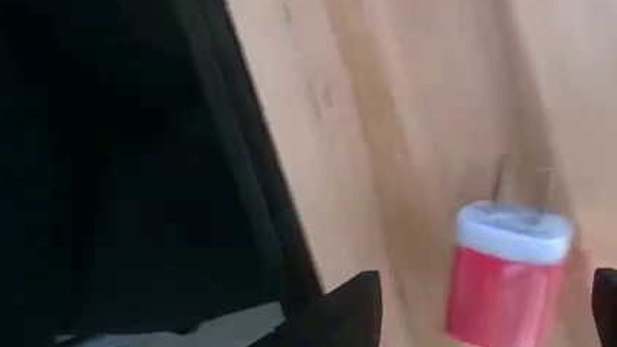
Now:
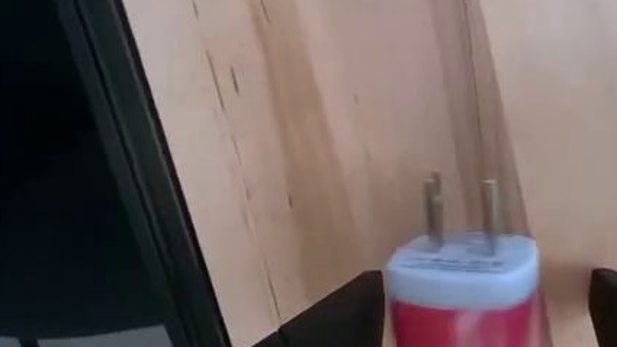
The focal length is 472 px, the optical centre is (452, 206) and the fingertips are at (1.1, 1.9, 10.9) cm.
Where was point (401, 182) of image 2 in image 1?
[464, 169]
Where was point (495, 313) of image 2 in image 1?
[533, 268]
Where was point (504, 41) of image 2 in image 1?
[542, 57]
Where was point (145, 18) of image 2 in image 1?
[259, 55]
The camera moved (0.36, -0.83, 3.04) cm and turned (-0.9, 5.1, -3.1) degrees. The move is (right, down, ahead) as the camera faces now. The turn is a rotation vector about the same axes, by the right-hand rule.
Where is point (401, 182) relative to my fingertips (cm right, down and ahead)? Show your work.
Match in image 1: (464, 169)
Lens distortion: small
Without the rotation = (464, 169) rotated by (0.9, -5.1, 3.1) degrees = (424, 161)
Disparity in x = 424 - 401 = 23 px
Pixels from centre = 424 - 452 = -28 px
Depth = (focal length * move right - pixels from centre * move ahead) / disparity = (472 * 0.36 - (-28) * 3.04) / 23 = (169.92 - (-85.12)) / 23 = 255.04 / 23 = 11.1 cm
Right of the camera = (x - centre x) * depth / focal length = (401 - 452) * 11.1 / 472 = -1.2 cm
Down from the camera = (y - centre y) * depth / focal length = (182 - 206) * 11.1 / 472 = -0.6 cm
From the fingertips = (right, down, depth) - fingertips = (-1.2, -0.6, 11.1) - (1.1, 1.9, 10.9) = (-2.3, -2.5, 0.2) cm
Would the fingertips close on that exact spot? no
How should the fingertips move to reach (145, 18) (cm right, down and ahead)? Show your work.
Match in image 1: (259, 55)
Lens distortion: small
Without the rotation = (259, 55) rotated by (0.9, -5.1, 3.1) degrees = (216, 28)
Disparity in x = 216 - 145 = 71 px
Pixels from centre = 216 - 452 = -236 px
Depth = (focal length * move right - pixels from centre * move ahead) / disparity = (472 * 0.36 - (-236) * 3.04) / 71 = (169.92 - (-717.44)) / 71 = 887.36 / 71 = 12.5 cm
Right of the camera = (x - centre x) * depth / focal length = (145 - 452) * 12.5 / 472 = -8.1 cm
Down from the camera = (y - centre y) * depth / focal length = (18 - 206) * 12.5 / 472 = -5.0 cm
From the fingertips = (right, down, depth) - fingertips = (-8.1, -5.0, 12.5) - (1.1, 1.9, 10.9) = (-9.2, -6.9, 1.6) cm
Would the fingertips close on that exact spot? no
